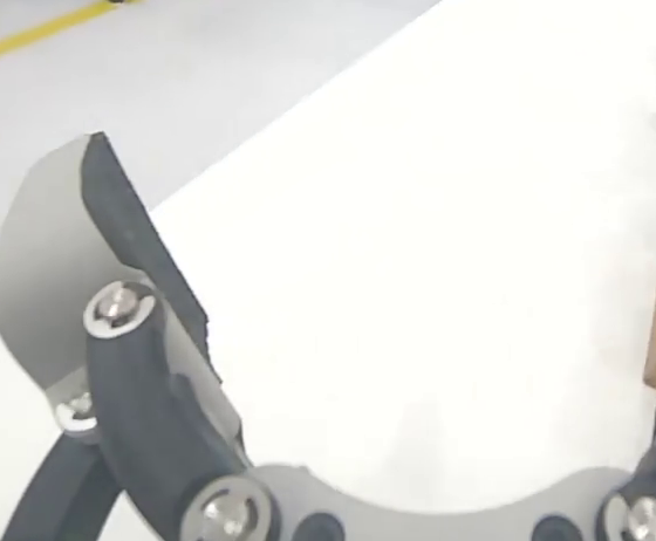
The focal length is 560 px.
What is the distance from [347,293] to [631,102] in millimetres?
296

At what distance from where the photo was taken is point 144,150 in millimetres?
1358

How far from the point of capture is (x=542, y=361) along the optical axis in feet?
0.886

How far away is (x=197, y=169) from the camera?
130.1 cm

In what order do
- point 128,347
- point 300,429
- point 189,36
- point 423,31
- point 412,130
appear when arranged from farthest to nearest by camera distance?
point 189,36 → point 423,31 → point 412,130 → point 300,429 → point 128,347

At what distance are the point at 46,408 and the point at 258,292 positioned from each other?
0.322 feet

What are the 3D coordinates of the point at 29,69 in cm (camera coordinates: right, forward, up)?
(-82.2, 161.8, 55.1)

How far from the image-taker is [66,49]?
1683mm

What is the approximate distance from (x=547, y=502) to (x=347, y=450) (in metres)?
0.193

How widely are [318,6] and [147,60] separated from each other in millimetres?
594

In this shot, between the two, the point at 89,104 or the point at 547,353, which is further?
the point at 89,104

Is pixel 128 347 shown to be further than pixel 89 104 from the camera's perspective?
No

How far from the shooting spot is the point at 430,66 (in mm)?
445

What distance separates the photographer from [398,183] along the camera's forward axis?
353mm

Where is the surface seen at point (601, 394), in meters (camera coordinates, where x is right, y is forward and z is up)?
(0.126, 0.258, -0.059)

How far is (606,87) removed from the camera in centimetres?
42.2

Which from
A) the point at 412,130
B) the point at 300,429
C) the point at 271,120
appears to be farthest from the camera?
the point at 271,120

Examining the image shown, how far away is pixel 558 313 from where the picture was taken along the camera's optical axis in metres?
0.287

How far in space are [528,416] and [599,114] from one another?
263 millimetres

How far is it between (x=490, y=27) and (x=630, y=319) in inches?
13.01

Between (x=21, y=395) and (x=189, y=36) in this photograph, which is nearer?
(x=21, y=395)

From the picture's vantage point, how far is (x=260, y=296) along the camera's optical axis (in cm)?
30.2

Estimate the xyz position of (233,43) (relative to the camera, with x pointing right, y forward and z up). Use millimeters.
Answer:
(-295, 1680, 678)
